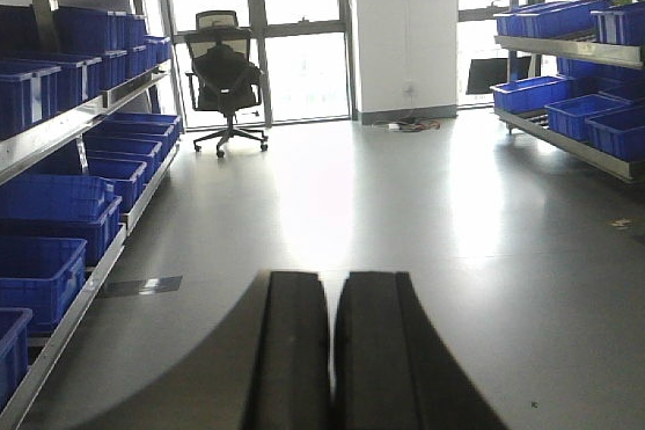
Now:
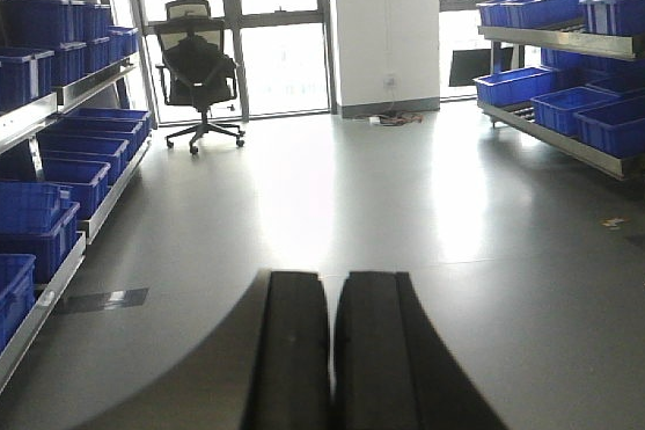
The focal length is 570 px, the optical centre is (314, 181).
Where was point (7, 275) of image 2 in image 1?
[62, 256]
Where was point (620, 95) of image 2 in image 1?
[630, 102]
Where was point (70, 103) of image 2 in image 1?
[112, 106]
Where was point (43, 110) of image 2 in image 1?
[91, 111]
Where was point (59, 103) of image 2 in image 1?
[104, 106]
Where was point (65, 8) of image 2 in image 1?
[110, 19]
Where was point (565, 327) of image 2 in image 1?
[570, 315]
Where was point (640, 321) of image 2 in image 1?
[641, 311]
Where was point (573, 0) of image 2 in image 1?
[586, 11]
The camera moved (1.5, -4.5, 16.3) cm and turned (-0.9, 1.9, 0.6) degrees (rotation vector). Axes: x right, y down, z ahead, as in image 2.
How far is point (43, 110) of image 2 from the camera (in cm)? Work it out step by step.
Match in image 1: (91, 111)
Lens distortion: small
Without the rotation = (91, 111) rotated by (0.9, -1.9, -0.6) degrees = (68, 103)
Disparity in x = 68 - 43 = 25 px
Pixels from centre = 68 - 314 = -246 px
Depth = (focal length · move right - pixels from centre · move ahead) / disparity = (570 · 1.5 - (-246) · 16.3) / 25 = (855 - (-4009.8)) / 25 = 4864.8 / 25 = 194.6 cm
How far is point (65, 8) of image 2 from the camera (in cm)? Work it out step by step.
Match in image 1: (110, 19)
Lens distortion: small
Without the rotation = (110, 19) rotated by (0.9, -1.9, -0.6) degrees = (86, 9)
Disparity in x = 86 - 65 = 21 px
Pixels from centre = 86 - 314 = -228 px
Depth = (focal length · move right - pixels from centre · move ahead) / disparity = (570 · 1.5 - (-228) · 16.3) / 21 = (855 - (-3716.4)) / 21 = 4571.4 / 21 = 217.7 cm
